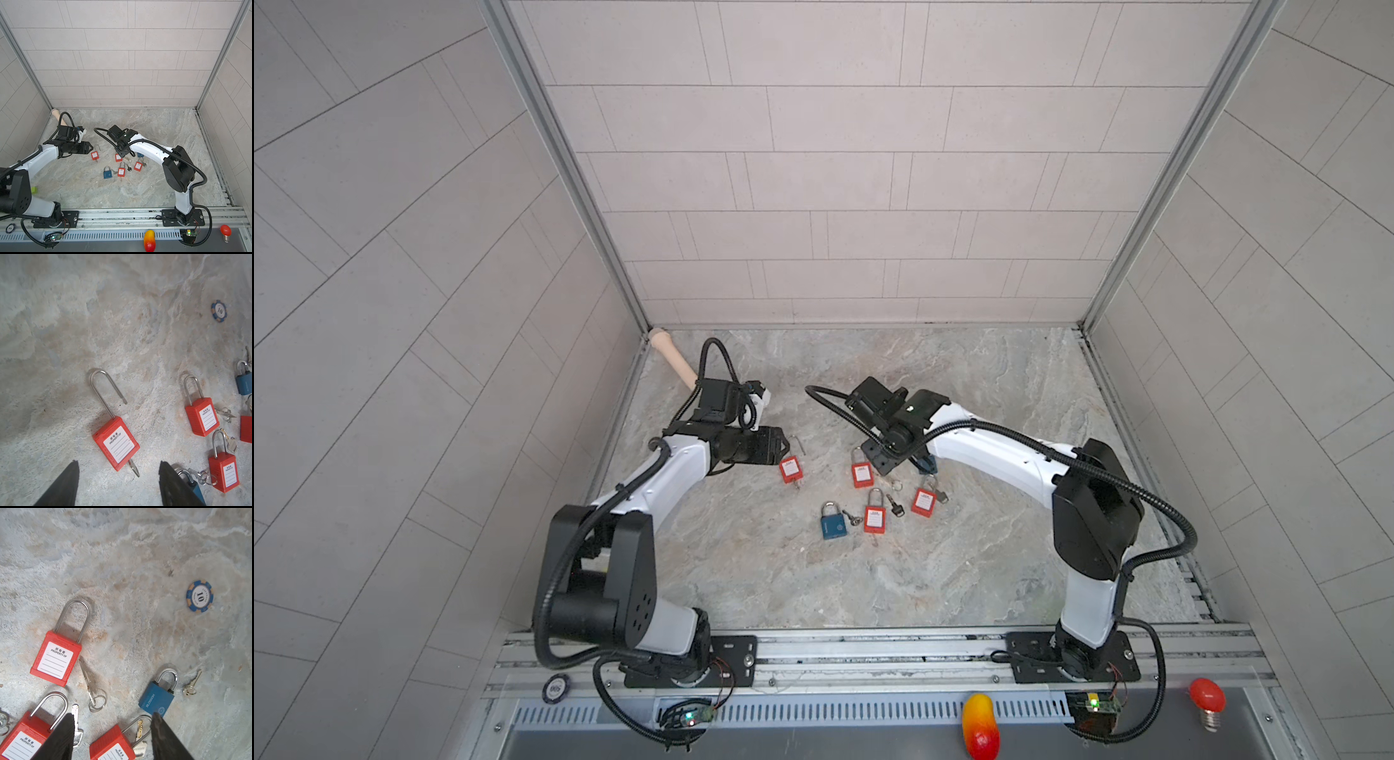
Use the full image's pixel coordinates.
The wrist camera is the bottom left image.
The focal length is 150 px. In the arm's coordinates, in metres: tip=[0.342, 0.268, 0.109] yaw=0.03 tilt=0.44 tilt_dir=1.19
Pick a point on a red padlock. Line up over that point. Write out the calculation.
Red padlock: pixel (111, 747)
Going straight down, the gripper lands at: (92, 674)
Error right in the image ~ 0.020 m
Error up in the image ~ -0.080 m
Image right, in the arm's axes = (cos(yaw), sin(yaw)) = (cos(0.03), sin(0.03)) = (1.000, 0.030)
Image up, in the arm's axes = (-sin(yaw), cos(yaw)) = (-0.030, 1.000)
Move = error right * image right + error up * image up = 0.020 * (1.000, 0.030) + (-0.080) * (-0.030, 1.000) = (0.022, -0.079) m
New position = tip + move = (0.342, 0.268) + (0.022, -0.079) = (0.364, 0.189) m
Distance to move = sqrt(0.022**2 + (-0.079)**2) = 0.082 m
Lined up to begin with (within 0.02 m)? 0.082 >= 0.02, so no
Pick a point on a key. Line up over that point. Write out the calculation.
Key: pixel (140, 731)
Going straight down, the gripper lands at: (92, 674)
Error right in the image ~ 0.065 m
Error up in the image ~ -0.080 m
Image right, in the arm's axes = (cos(yaw), sin(yaw)) = (cos(0.03), sin(0.03)) = (1.000, 0.030)
Image up, in the arm's axes = (-sin(yaw), cos(yaw)) = (-0.030, 1.000)
Move = error right * image right + error up * image up = 0.065 * (1.000, 0.030) + (-0.080) * (-0.030, 1.000) = (0.067, -0.078) m
New position = tip + move = (0.342, 0.268) + (0.067, -0.078) = (0.409, 0.190) m
Distance to move = sqrt(0.067**2 + (-0.078)**2) = 0.103 m
Lined up to begin with (within 0.02 m)? 0.103 >= 0.02, so no
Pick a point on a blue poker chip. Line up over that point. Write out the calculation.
Blue poker chip: pixel (199, 596)
Going straight down, the gripper lands at: (92, 674)
Error right in the image ~ 0.144 m
Error up in the image ~ 0.093 m
Image right, in the arm's axes = (cos(yaw), sin(yaw)) = (cos(0.03), sin(0.03)) = (1.000, 0.030)
Image up, in the arm's axes = (-sin(yaw), cos(yaw)) = (-0.030, 1.000)
Move = error right * image right + error up * image up = 0.144 * (1.000, 0.030) + 0.093 * (-0.030, 1.000) = (0.141, 0.097) m
New position = tip + move = (0.342, 0.268) + (0.141, 0.097) = (0.483, 0.365) m
Distance to move = sqrt(0.141**2 + 0.097**2) = 0.171 m
Lined up to begin with (within 0.02 m)? 0.171 >= 0.02, so no
